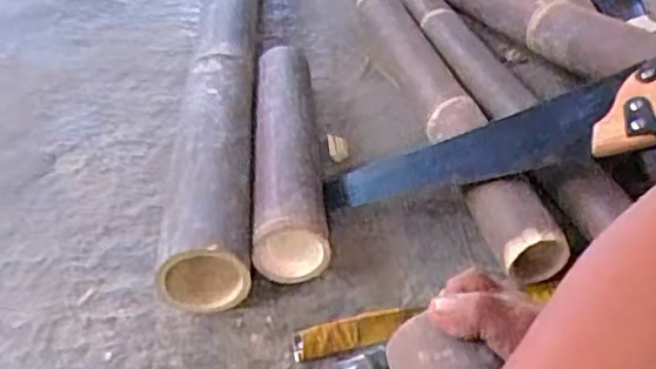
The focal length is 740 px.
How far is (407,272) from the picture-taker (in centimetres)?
70.6

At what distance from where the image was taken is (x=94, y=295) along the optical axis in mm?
695

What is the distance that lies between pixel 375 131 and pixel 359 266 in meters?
0.31

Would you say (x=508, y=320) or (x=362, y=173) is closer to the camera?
(x=508, y=320)

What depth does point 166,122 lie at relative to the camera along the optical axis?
35.72 inches

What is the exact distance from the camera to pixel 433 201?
2.426ft

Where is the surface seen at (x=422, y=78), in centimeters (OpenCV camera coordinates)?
(11.3, -12.7, 87.2)

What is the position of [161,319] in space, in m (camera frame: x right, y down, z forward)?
(-0.136, 0.112, 0.668)

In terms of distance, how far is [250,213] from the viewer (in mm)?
704

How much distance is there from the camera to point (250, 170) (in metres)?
0.74

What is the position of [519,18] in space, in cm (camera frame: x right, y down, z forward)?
(25.5, -22.3, 95.7)

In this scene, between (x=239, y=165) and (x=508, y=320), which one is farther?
(x=239, y=165)

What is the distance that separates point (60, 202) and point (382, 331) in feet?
1.18

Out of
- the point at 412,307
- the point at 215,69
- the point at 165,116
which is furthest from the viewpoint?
the point at 165,116

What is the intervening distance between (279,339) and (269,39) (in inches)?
20.85

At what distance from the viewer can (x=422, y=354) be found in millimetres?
477

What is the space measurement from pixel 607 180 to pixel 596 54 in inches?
7.24

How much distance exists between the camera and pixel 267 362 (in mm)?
621

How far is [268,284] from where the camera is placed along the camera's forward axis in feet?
2.27

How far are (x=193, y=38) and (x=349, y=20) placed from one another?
23.1cm

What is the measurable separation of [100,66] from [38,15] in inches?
5.81

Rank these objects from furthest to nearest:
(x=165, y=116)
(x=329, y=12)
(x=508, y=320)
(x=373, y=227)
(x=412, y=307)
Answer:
(x=329, y=12) → (x=165, y=116) → (x=373, y=227) → (x=412, y=307) → (x=508, y=320)

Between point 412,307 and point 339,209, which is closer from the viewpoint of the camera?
point 412,307
